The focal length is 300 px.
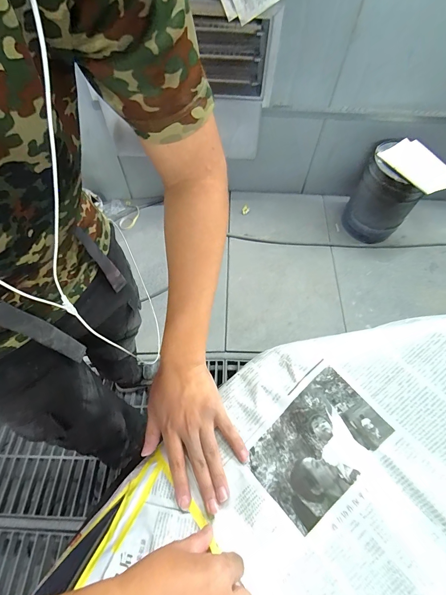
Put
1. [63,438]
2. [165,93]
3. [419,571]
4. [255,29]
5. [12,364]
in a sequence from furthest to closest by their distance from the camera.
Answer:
[255,29] → [63,438] → [12,364] → [419,571] → [165,93]

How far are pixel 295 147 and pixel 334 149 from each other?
0.589 feet

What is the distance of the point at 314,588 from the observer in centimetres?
31.4

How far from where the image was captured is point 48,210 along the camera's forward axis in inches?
12.09

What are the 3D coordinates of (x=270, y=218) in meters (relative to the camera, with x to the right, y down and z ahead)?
(0.239, -0.397, 1.485)

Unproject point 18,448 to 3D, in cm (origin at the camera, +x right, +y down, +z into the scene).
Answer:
(-74.5, 55.4, 111.8)

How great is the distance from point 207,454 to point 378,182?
1217 millimetres

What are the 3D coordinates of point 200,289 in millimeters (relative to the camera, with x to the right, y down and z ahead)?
(-28, -10, 366)

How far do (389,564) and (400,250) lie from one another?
1.43m

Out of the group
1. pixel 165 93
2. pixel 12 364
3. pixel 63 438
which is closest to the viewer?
pixel 165 93

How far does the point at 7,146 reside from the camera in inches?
8.78

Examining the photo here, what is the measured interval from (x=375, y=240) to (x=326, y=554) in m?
1.33

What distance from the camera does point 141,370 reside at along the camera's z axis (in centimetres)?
113.3

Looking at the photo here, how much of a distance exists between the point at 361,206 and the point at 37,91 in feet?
4.35

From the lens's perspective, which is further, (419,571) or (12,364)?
(12,364)

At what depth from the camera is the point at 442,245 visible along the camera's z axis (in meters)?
1.41

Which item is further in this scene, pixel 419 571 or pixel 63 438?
pixel 63 438

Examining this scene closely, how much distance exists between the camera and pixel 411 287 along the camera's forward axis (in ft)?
4.39

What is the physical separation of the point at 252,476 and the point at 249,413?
0.07 m

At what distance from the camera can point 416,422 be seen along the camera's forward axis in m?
0.34

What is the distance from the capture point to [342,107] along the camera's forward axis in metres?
1.20

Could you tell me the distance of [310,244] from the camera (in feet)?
4.66

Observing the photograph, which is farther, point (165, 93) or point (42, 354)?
point (42, 354)
